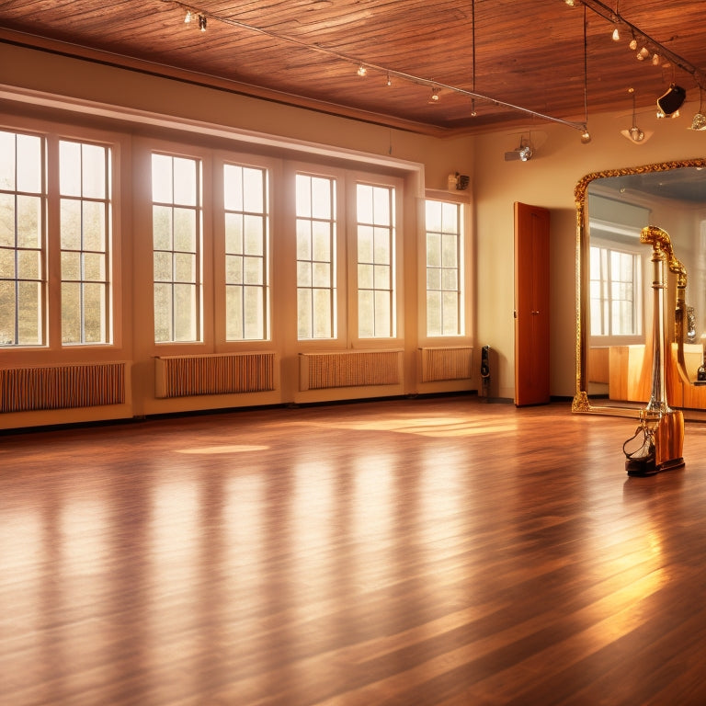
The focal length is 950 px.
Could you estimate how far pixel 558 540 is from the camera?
172 inches

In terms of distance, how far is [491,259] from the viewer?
12688 millimetres

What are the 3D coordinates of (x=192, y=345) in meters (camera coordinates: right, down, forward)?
(-1.72, -0.08, 10.17)

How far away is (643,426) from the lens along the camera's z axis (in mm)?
6324

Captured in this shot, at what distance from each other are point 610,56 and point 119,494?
6353 mm

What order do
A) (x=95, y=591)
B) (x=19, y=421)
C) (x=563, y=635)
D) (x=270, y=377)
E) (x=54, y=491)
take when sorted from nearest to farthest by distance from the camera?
(x=563, y=635), (x=95, y=591), (x=54, y=491), (x=19, y=421), (x=270, y=377)

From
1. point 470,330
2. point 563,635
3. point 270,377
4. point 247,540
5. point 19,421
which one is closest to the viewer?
point 563,635

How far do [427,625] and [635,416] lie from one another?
25.0 ft

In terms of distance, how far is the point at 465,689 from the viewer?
8.41 feet

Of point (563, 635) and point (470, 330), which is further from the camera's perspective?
point (470, 330)

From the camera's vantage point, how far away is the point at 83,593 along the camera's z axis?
352 cm

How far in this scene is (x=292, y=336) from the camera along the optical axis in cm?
1118

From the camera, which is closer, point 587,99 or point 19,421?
point 19,421

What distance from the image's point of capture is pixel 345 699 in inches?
98.3

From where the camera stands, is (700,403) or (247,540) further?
(700,403)

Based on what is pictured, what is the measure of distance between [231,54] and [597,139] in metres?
4.75

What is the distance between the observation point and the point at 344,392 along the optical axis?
11703 millimetres

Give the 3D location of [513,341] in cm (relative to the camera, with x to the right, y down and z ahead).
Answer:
(211, -15, 1248)

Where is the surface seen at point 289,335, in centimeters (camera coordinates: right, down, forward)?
(-75, -21, 1115)

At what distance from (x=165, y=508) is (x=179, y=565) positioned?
4.14 ft

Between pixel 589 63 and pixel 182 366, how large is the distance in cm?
512

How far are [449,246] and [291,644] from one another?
1028cm

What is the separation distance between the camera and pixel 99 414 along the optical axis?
9391 mm
